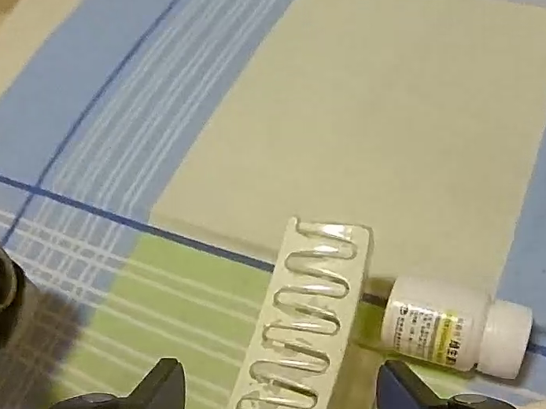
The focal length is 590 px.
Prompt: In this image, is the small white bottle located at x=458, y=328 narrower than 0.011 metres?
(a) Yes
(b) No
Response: (b)

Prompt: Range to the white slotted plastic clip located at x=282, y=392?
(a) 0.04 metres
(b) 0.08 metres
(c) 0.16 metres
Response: (c)

